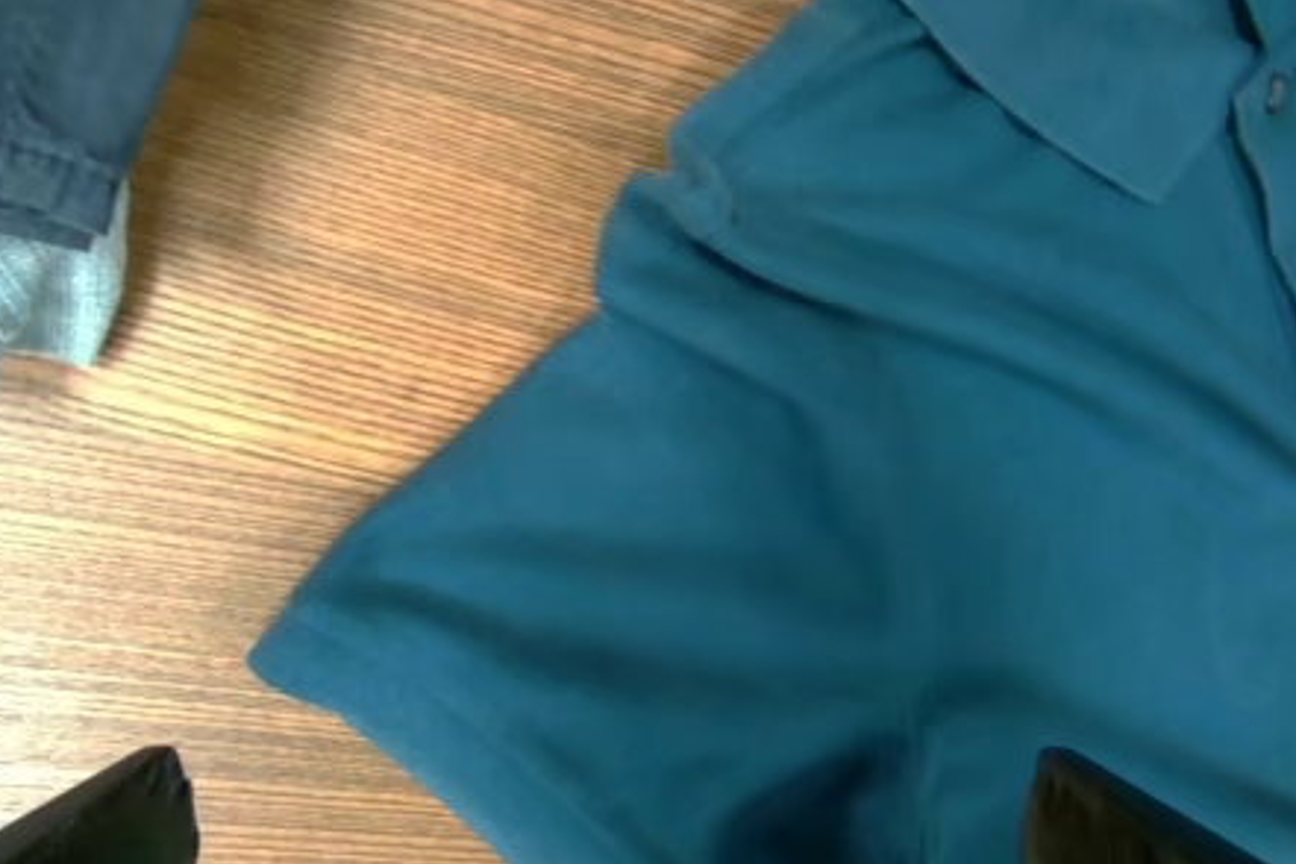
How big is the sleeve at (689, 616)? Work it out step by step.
Physical size ~ 16.9 cm
Endpoints: (501, 850), (866, 398)
Size in the image = sqrt((866 - 501)**2 + (850 - 398)**2) = 581 px
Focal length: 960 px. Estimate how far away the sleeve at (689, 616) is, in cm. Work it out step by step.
Depth = focal length * physical size / size in the image = 960 * 16.9 / 581 = 27.9 cm
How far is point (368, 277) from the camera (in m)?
0.24
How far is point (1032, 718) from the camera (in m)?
0.31
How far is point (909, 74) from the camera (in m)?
0.26
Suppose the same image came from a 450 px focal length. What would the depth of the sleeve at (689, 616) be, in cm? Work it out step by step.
Depth = focal length * physical size / size in the image = 450 * 16.9 / 581 = 13.1 cm
